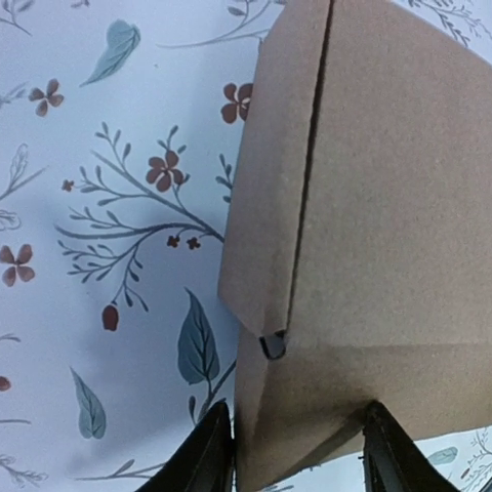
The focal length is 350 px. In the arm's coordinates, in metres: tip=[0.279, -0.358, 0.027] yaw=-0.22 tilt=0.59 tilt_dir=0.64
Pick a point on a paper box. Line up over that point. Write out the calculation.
Paper box: at (415, 212)
Spot straight below the gripper: (298, 421)
Gap right in the image ≈ 0.024 m
Gap up in the image ≈ 0.060 m
Image right, in the arm's axes = (cos(yaw), sin(yaw)) = (cos(-0.22), sin(-0.22)) = (0.976, -0.218)
Image up, in the arm's axes = (-sin(yaw), cos(yaw)) = (0.218, 0.976)
Move = gap right · image right + gap up · image up = 0.024 · (0.976, -0.218) + 0.060 · (0.218, 0.976) = (0.037, 0.053) m
New position = tip + move = (0.279, -0.358) + (0.037, 0.053) = (0.316, -0.305) m
Length of the move = √(0.037² + 0.053²) = 0.065 m
Lined up already (within 0.02 m)? 0.065 ≥ 0.02, so no
